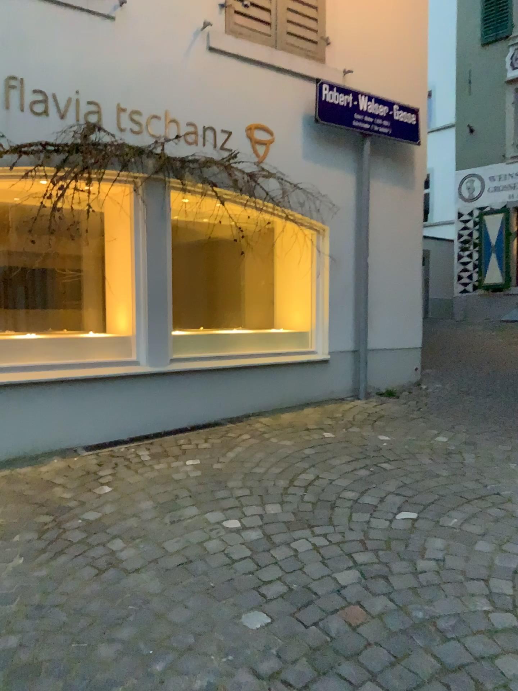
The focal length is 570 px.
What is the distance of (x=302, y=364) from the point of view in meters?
4.89

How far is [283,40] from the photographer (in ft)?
15.2

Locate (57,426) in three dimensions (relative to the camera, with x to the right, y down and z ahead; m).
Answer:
(-1.31, 0.58, 3.74)

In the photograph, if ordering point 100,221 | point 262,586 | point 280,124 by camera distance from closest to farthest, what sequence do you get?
point 262,586 < point 100,221 < point 280,124

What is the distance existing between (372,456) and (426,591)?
4.73 feet

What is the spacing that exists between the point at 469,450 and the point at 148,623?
2381 millimetres

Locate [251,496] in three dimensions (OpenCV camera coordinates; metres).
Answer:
(-0.04, 0.82, 2.97)

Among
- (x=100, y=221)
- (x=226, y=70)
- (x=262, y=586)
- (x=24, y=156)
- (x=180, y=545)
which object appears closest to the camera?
(x=262, y=586)

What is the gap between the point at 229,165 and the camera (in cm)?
436

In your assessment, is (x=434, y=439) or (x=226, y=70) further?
(x=226, y=70)

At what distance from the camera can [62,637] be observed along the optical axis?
1.90 metres

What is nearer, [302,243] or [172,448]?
[172,448]

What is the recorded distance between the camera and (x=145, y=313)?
412 cm

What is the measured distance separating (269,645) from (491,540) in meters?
1.12

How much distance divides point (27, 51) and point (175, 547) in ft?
9.96

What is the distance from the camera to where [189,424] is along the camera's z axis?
13.9 feet

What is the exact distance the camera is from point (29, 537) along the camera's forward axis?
2.55 meters

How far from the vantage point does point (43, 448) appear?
3.67 metres

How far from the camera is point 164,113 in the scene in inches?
159

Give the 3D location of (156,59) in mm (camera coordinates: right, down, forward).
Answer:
(-709, -1947, 4004)

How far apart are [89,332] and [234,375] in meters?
1.17

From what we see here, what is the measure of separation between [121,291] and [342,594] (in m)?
2.75

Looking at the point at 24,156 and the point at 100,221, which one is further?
the point at 100,221
